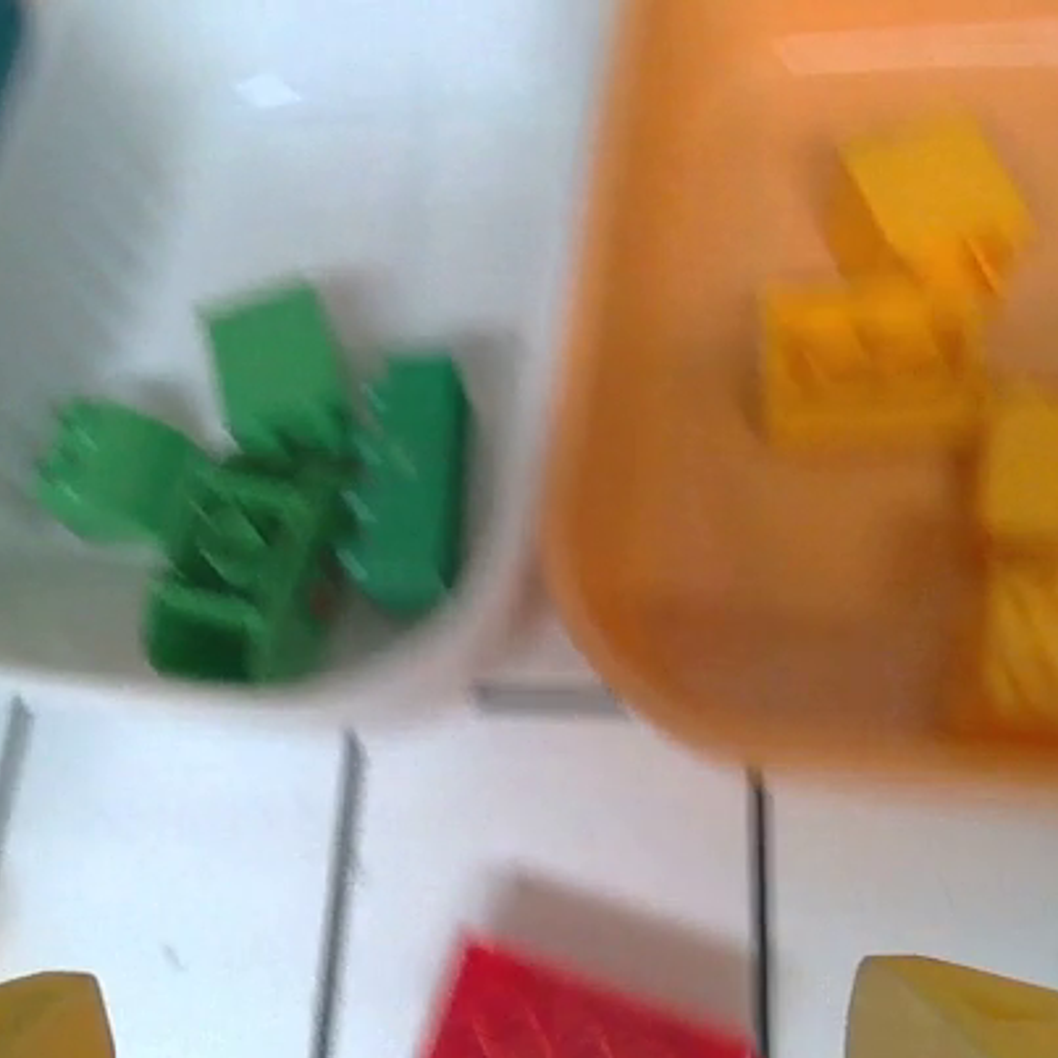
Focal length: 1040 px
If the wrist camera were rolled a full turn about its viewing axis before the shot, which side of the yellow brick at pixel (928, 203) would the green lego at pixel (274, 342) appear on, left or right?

left

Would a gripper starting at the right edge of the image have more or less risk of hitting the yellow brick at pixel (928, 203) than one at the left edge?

more

